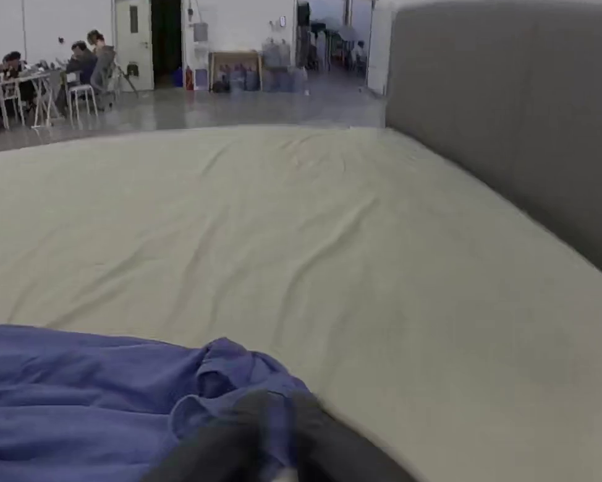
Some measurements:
Depth-wise, how much farther is the spot at (228, 64) than the spot at (284, 481), in inches? Just the number.

244.6

quick q: the spot at (535, 290) farther from cam than the spot at (10, 47)? True or false?

false

Camera-to-spot at (221, 132) range, in inches? Just the number.

46.0

Determine the distance from the spot at (228, 64) to the spot at (130, 94). (Unit: inches) Just the number.

83.3

How far does the camera sit from the spot at (313, 163), in inches? Just the number.

36.0

depth of the spot at (130, 94)
(Unit: inches) Just the number.

249.2

